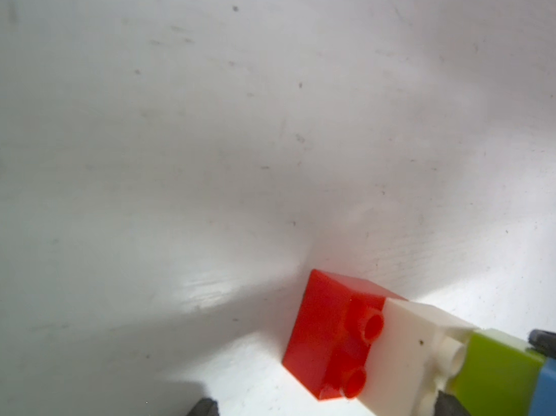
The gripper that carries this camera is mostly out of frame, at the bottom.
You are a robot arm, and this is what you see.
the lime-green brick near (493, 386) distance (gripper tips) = 1.8 inches
